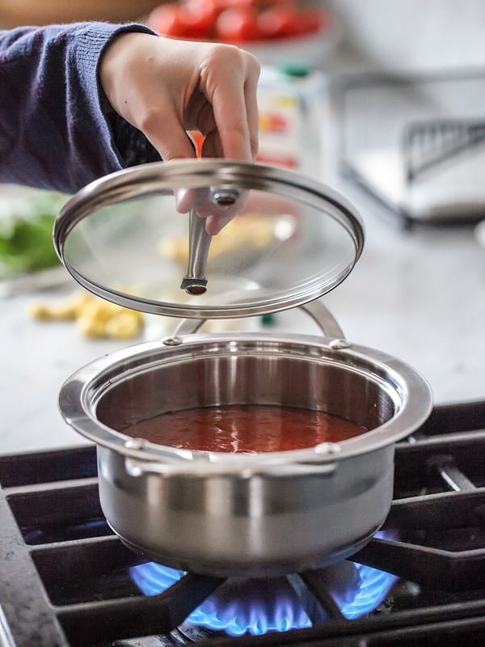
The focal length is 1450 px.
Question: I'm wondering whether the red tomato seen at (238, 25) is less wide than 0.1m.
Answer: Yep.

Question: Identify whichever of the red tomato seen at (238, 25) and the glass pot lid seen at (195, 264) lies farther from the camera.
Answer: red tomato

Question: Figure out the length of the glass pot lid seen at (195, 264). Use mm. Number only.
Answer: 181

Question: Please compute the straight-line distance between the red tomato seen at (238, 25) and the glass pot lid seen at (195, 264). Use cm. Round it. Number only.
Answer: 118

